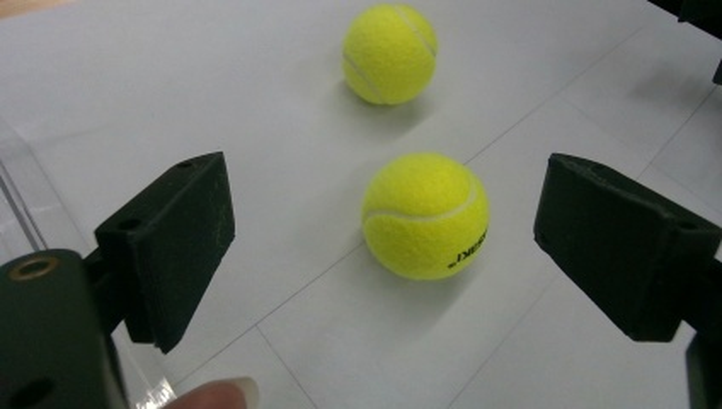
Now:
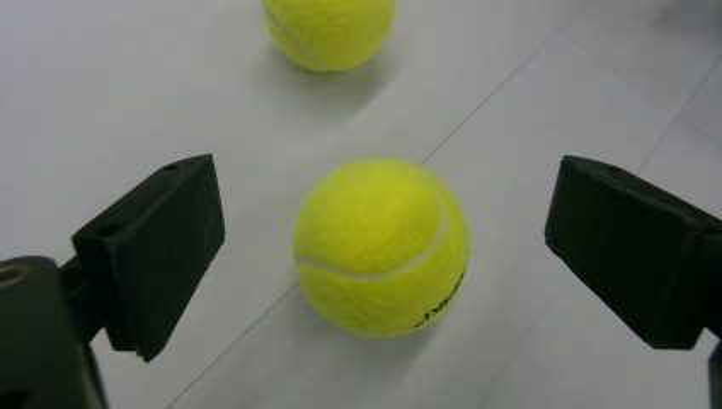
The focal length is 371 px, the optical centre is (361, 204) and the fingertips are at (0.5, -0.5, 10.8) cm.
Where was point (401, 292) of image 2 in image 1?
[444, 230]
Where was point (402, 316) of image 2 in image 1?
[443, 251]
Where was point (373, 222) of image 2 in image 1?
[427, 183]
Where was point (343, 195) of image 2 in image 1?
[406, 168]
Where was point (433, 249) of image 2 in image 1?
[466, 205]
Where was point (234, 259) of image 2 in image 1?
[307, 228]
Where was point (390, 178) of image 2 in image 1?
[438, 160]
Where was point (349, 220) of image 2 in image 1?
[411, 181]
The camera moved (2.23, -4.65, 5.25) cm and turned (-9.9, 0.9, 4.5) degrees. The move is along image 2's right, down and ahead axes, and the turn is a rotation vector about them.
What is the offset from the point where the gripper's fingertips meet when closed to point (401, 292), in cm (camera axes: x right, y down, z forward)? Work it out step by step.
In image 1: (444, 230)
Lens distortion: small
Without the rotation = (444, 230) rotated by (9.9, -0.9, -4.5) degrees = (437, 159)
Parallax in y = 159 - 292 = -133 px
Pixels from centre = 159 - 204 = -45 px
Depth = (focal length · move down - pixels from centre · move ahead) / parallax = (371 · (-4.65) - (-45) · 5.25) / (-133) = (-1725.15 - (-236.25)) / (-133) = -1488.9 / (-133) = 11.2 cm
Right of the camera = (x - centre x) · depth / focal length = (401 - 361) · 11.2 / 371 = 1.2 cm
Down from the camera = (y - centre y) · depth / focal length = (292 - 204) · 11.2 / 371 = 2.7 cm
Offset = (right, down, depth) - fingertips = (1.2, 2.7, 11.2) - (0.5, -0.5, 10.8) = (0.7, 3.2, 0.4) cm
Between the fingers? no
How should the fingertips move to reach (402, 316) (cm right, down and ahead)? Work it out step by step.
In image 1: (443, 251)
Lens distortion: small
Without the rotation = (443, 251) rotated by (9.9, -0.9, -4.5) degrees = (437, 180)
Parallax in y = 180 - 316 = -136 px
Pixels from centre = 180 - 204 = -24 px
Depth = (focal length · move down - pixels from centre · move ahead) / parallax = (371 · (-4.65) - (-24) · 5.25) / (-136) = (-1725.15 - (-126)) / (-136) = -1599.15 / (-136) = 11.8 cm
Right of the camera = (x - centre x) · depth / focal length = (402 - 361) · 11.8 / 371 = 1.3 cm
Down from the camera = (y - centre y) · depth / focal length = (316 - 204) · 11.8 / 371 = 3.6 cm
Offset = (right, down, depth) - fingertips = (1.3, 3.6, 11.8) - (0.5, -0.5, 10.8) = (0.8, 4.1, 1.0) cm
Between the fingers? no
